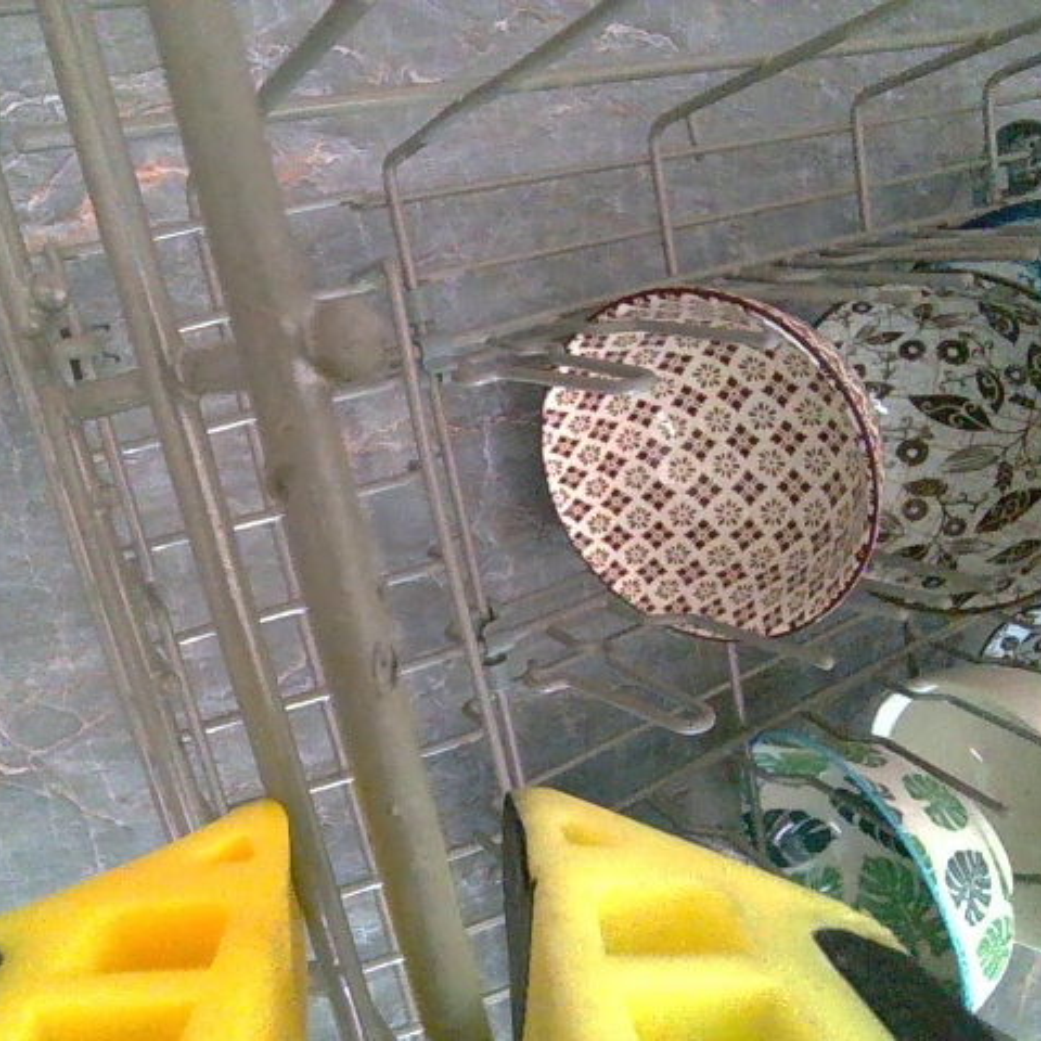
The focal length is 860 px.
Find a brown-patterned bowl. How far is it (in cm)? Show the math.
Pixel: (718, 493)
Opposite edges: (545, 460), (881, 460)
Span in the image = 881 − 545 = 336 px
Physical span ≈ 11.2 cm
Depth = focal length × physical span ÷ span in the image = 860 × 11.2 ÷ 336 = 28.7 cm
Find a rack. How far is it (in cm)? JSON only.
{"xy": [569, 688], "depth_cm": 35.7}
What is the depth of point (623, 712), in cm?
37.3
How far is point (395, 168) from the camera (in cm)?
30.6
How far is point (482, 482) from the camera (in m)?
0.334
